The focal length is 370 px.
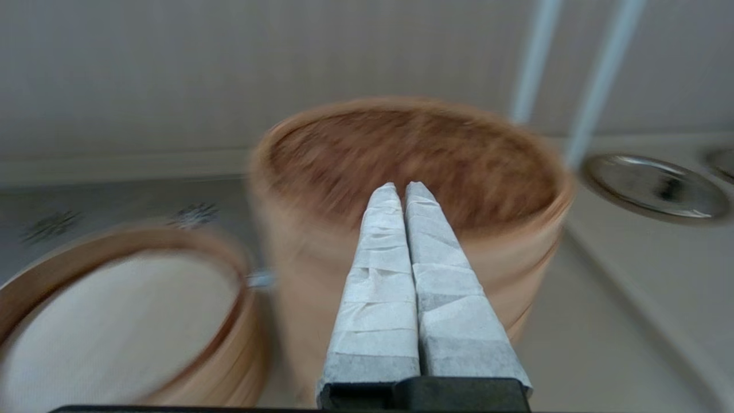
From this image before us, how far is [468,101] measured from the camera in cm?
84.7
